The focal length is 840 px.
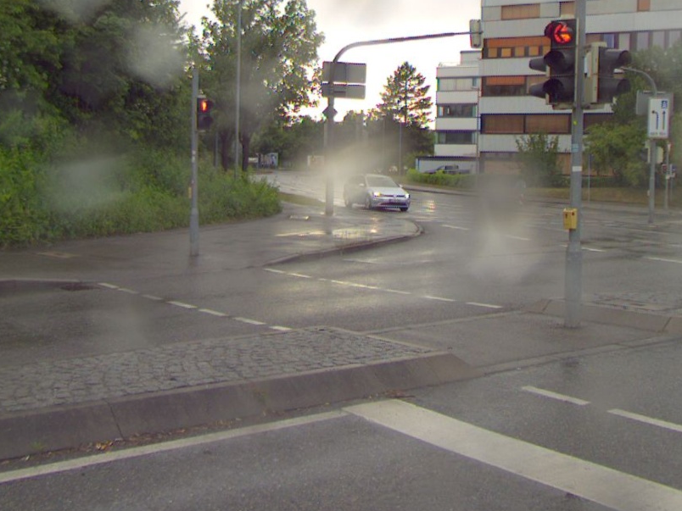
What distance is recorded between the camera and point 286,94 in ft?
159

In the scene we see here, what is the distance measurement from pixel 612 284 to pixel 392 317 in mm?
4740

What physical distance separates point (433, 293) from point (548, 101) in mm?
2924

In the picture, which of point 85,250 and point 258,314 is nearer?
point 258,314

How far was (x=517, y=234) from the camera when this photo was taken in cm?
2188

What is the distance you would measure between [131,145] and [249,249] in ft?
32.2

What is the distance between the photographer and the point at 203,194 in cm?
2200

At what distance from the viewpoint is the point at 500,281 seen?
1222 cm

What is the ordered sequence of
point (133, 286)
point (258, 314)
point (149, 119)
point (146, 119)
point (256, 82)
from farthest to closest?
1. point (256, 82)
2. point (149, 119)
3. point (146, 119)
4. point (133, 286)
5. point (258, 314)

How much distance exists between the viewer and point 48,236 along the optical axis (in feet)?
51.3

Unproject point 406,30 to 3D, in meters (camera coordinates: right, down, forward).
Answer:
(2.32, -7.73, 29.63)

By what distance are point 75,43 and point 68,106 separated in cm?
161

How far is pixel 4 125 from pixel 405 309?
39.8 ft

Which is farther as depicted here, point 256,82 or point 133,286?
point 256,82

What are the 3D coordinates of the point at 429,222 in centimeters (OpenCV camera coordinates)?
(249, -94, 2431)

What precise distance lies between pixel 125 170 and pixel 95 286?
11.2m

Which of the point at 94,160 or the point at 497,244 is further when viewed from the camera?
the point at 94,160

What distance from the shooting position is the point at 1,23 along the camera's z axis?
1818cm

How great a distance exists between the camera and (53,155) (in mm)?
18397

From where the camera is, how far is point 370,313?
8914mm

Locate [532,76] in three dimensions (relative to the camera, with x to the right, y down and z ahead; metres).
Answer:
(1.96, -1.78, 8.70)

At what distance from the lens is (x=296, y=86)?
4586 cm

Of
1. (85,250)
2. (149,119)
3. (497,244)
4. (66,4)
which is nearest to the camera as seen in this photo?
(85,250)
